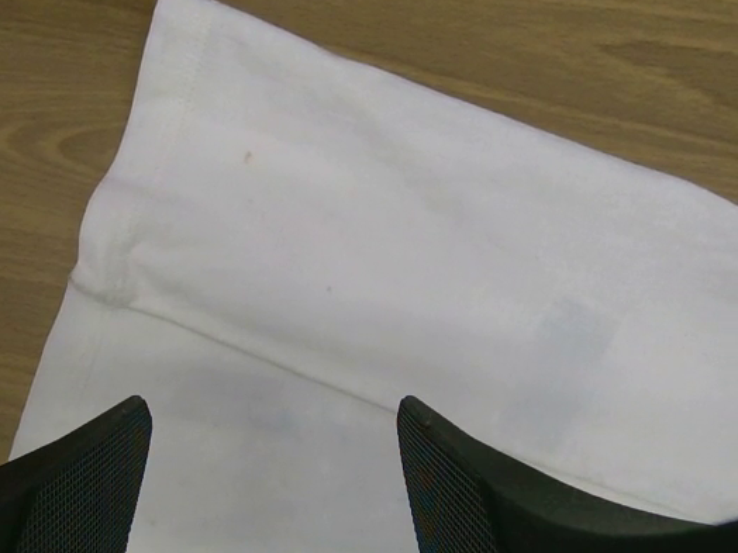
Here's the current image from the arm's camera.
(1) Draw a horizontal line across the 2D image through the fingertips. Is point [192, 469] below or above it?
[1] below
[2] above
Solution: [1] below
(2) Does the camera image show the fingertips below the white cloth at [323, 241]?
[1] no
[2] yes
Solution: [2] yes
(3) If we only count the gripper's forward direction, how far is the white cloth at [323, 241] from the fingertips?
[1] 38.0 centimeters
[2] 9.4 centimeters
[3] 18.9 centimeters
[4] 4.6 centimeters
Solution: [2] 9.4 centimeters
